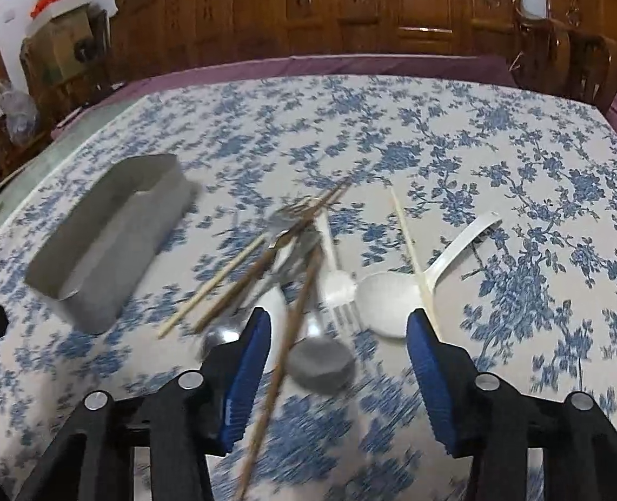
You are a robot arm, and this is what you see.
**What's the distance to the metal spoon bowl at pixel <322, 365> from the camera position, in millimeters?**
It's 198 millimeters away.

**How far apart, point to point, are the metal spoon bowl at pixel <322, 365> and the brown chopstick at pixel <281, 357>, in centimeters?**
I'd say 3.3 centimeters.

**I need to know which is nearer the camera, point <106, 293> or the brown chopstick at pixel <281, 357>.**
The brown chopstick at pixel <281, 357> is closer.

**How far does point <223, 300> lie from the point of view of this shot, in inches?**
Looks like 10.1 inches.

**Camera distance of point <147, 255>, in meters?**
Its depth is about 0.307 meters.

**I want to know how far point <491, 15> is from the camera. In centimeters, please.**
The depth is 80.4 centimeters.

